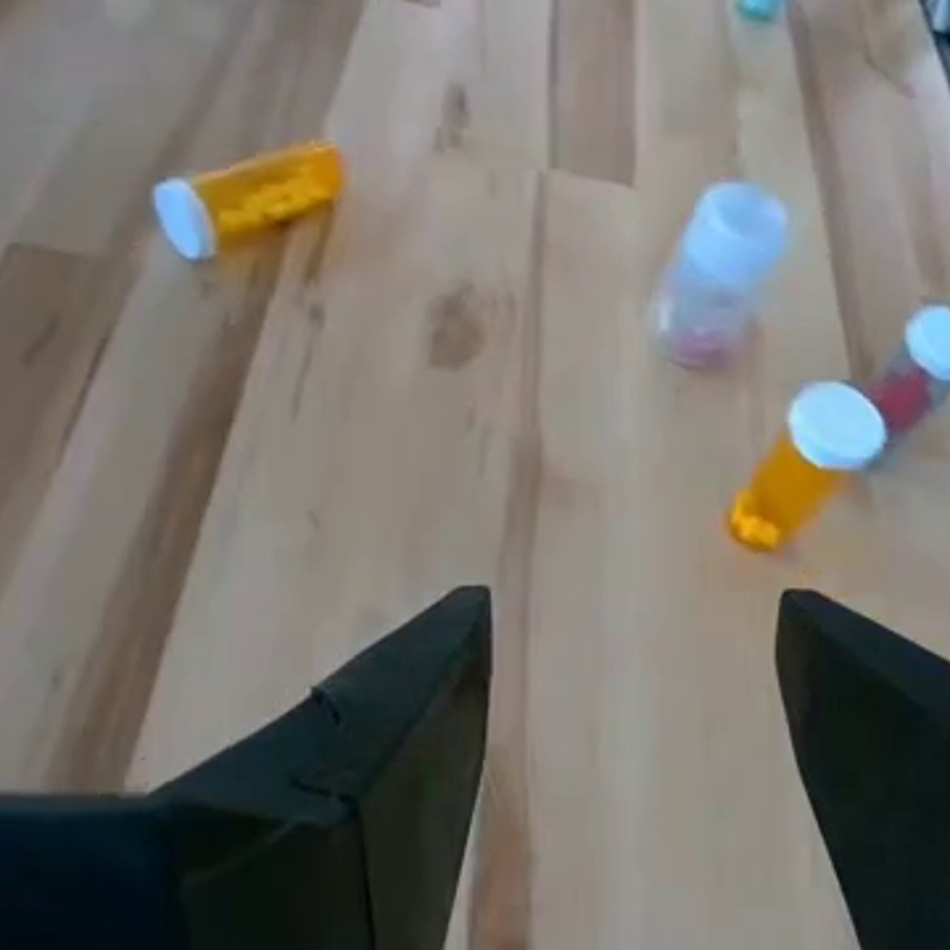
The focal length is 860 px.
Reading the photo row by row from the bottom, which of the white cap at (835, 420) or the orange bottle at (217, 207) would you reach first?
The white cap
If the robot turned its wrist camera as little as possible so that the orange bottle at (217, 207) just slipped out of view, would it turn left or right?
Right
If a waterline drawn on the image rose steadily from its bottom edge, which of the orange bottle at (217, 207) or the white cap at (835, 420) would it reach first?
The white cap
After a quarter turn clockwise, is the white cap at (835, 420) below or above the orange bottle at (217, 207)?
Below
